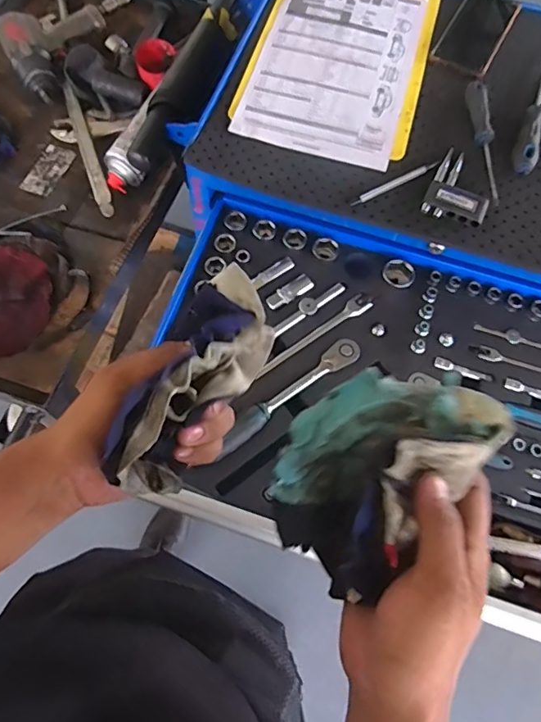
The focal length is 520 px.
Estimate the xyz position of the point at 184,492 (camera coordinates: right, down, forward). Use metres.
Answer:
(-0.088, 0.134, 0.531)

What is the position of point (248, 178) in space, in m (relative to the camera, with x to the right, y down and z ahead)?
(-0.028, -0.228, 0.636)

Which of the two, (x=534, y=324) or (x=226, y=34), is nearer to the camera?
(x=534, y=324)

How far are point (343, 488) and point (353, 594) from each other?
0.217 ft

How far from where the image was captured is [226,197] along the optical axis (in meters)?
0.69

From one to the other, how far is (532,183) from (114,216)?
1.906ft

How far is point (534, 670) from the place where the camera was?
52.71 inches

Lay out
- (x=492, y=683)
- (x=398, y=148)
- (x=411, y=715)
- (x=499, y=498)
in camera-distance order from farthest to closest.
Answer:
(x=492, y=683) > (x=398, y=148) > (x=499, y=498) > (x=411, y=715)

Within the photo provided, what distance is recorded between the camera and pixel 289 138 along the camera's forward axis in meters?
0.66

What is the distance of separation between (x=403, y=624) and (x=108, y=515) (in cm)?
113.6

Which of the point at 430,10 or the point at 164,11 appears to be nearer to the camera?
the point at 430,10

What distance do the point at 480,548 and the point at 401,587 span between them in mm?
56

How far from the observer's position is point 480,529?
0.31 m

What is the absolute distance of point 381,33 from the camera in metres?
0.73

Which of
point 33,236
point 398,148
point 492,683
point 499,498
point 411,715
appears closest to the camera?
point 411,715

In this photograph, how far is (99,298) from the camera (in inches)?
28.28

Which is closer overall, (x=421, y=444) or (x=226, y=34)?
(x=421, y=444)

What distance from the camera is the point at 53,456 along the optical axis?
32.9cm

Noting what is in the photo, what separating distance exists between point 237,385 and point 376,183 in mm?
425

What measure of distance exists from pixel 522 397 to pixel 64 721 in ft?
1.86

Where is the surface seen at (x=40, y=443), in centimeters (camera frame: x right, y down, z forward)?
(-14.7, 5.3, 33.0)

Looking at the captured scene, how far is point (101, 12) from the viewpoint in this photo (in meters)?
0.88

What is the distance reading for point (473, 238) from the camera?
61.6 centimetres
